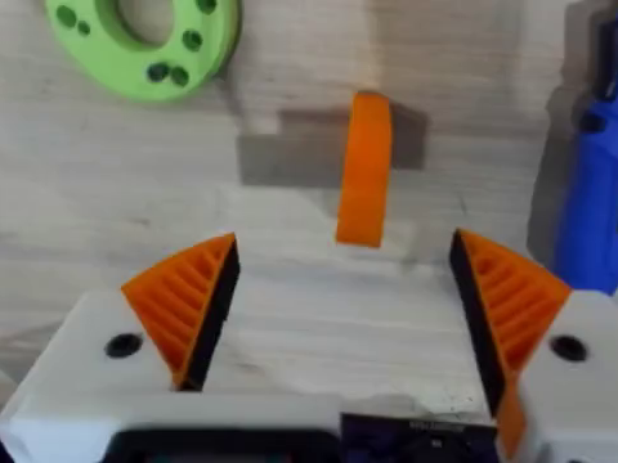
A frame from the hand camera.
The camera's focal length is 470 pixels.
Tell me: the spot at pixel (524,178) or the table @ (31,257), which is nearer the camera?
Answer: I'd say the spot at pixel (524,178).
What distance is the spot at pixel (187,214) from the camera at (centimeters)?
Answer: That's 30.4 cm.
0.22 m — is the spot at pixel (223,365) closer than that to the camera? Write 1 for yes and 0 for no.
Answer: 0
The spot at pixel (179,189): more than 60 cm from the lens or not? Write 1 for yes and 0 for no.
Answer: 0
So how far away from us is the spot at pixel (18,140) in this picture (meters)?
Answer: About 0.289 m from the camera.
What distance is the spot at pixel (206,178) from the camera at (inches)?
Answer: The camera is 11.4 in from the spot at pixel (206,178).
